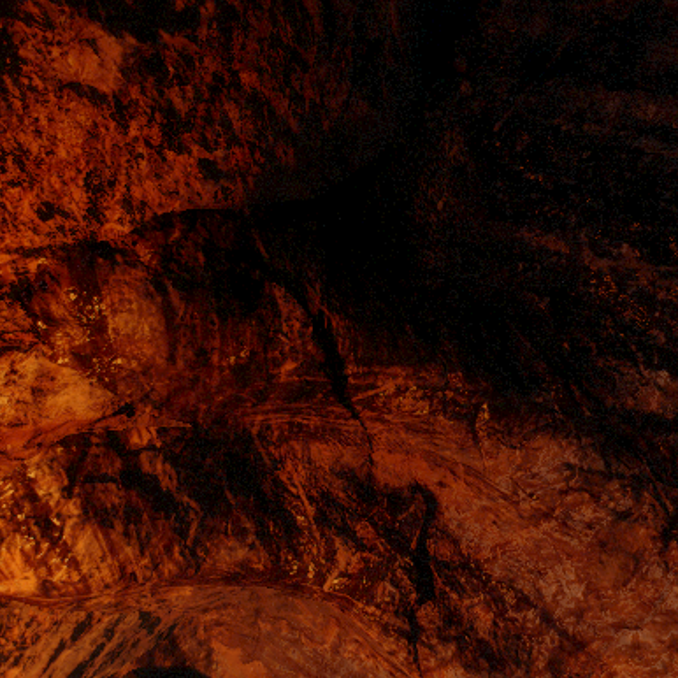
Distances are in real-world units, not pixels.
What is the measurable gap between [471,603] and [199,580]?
4.05 feet

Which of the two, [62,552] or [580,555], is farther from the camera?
[580,555]

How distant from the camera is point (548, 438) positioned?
2.31 metres

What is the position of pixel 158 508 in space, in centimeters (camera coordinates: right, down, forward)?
(-73, 69, 234)

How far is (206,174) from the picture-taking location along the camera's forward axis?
173cm

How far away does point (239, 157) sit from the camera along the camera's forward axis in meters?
1.77

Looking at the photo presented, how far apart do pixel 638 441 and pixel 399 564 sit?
1172 mm

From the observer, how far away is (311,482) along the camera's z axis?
2675 millimetres

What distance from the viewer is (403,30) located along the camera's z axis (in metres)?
2.09

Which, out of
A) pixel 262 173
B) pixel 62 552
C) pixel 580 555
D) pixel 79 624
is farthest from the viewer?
pixel 79 624

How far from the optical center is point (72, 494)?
6.89ft

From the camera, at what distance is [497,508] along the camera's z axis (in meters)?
2.52

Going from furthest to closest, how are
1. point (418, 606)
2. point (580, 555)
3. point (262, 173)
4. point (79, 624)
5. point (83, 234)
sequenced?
point (79, 624) → point (418, 606) → point (580, 555) → point (262, 173) → point (83, 234)

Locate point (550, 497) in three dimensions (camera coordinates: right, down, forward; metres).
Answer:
(0.88, 0.65, 2.32)

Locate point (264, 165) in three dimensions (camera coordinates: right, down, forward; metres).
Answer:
(-0.25, -0.58, 1.86)

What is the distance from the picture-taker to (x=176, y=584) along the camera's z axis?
263 centimetres

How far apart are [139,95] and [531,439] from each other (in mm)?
1889

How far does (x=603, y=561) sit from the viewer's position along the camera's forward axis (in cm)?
229

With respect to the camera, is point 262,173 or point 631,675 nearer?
point 262,173

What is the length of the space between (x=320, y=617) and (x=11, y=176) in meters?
2.58

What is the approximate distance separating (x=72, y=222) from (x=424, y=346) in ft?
4.50

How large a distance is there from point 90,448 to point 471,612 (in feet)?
5.80

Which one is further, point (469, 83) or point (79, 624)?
point (79, 624)
